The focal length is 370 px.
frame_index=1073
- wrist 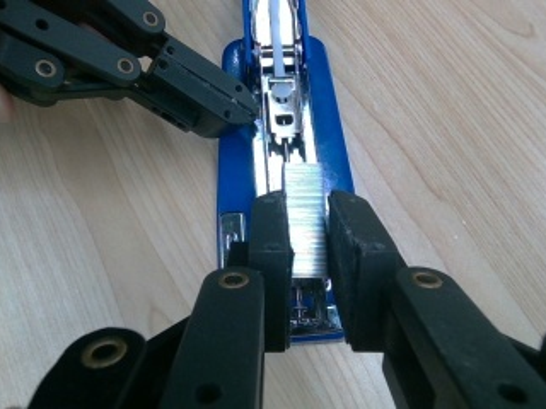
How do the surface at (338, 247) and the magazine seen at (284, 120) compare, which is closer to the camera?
the surface at (338, 247)
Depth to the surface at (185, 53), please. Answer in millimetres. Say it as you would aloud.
one hundred thirty millimetres
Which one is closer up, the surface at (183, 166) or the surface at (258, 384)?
the surface at (258, 384)
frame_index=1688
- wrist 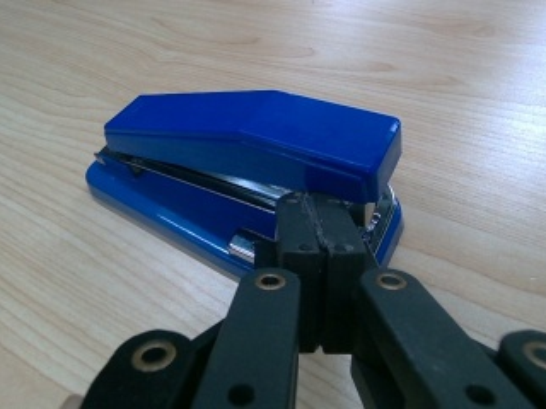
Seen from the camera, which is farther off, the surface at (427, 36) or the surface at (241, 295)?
the surface at (427, 36)
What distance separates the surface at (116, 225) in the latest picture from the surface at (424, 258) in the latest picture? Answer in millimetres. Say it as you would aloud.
one hundred twenty-six millimetres
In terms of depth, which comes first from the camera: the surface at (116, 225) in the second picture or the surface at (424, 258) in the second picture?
the surface at (424, 258) in the second picture
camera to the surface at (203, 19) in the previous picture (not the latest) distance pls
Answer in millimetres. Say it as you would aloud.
one hundred eighty-seven millimetres
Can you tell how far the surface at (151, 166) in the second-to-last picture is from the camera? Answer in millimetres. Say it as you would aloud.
one hundred sixty-five millimetres
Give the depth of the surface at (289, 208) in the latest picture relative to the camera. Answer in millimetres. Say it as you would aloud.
ninety-four millimetres
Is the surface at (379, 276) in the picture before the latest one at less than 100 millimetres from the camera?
yes
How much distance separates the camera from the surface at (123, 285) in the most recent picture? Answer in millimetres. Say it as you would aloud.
one hundred forty-two millimetres
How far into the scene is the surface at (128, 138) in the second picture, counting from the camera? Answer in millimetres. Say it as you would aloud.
one hundred forty-eight millimetres
